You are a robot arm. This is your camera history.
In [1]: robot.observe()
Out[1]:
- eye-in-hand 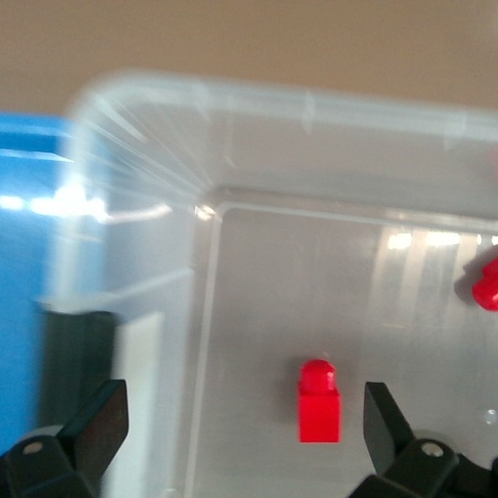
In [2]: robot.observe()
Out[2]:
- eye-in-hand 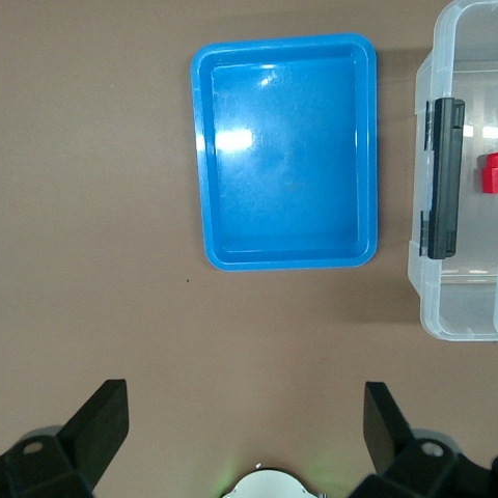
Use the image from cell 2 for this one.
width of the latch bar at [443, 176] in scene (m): 0.031
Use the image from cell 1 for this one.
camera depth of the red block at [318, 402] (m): 0.303
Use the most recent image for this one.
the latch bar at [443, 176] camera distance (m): 0.446
